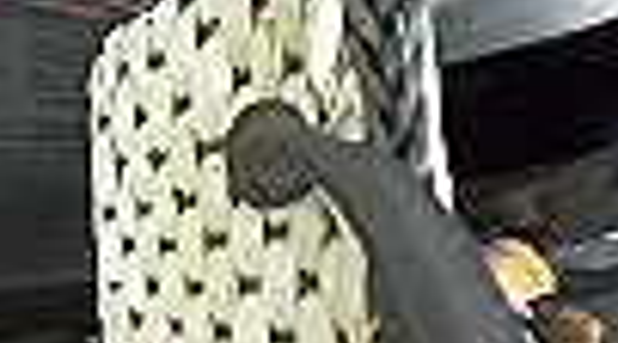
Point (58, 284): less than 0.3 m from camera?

No.

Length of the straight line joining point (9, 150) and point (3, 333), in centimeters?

Roughly 24.9 cm in a straight line.

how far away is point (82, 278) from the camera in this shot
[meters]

0.781 m.

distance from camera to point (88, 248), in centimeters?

Estimated at 79.0 cm.

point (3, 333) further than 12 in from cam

Yes.

